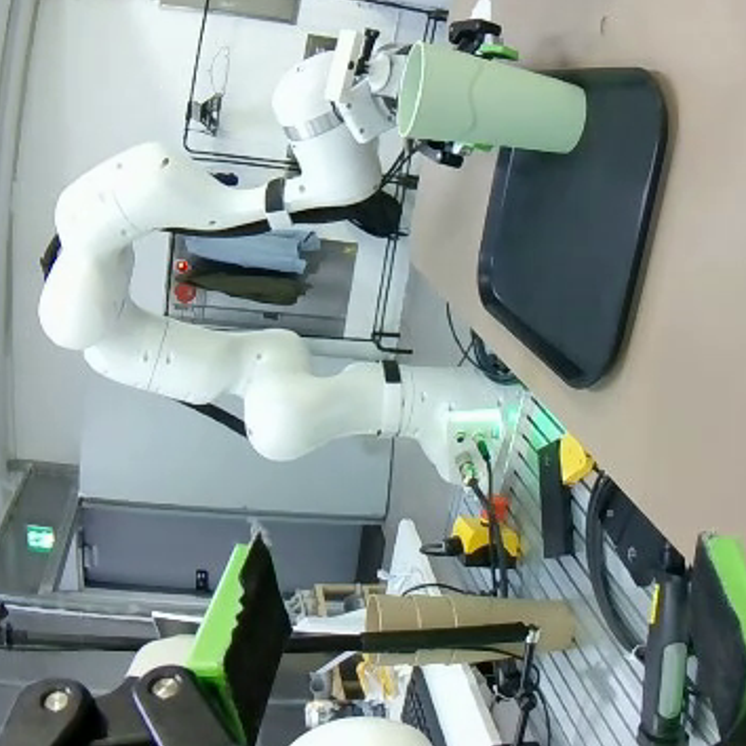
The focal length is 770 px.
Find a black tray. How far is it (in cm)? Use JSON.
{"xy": [572, 218], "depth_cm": 68.2}
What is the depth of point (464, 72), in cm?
61.8
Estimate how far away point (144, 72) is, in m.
3.859
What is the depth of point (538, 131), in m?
0.662
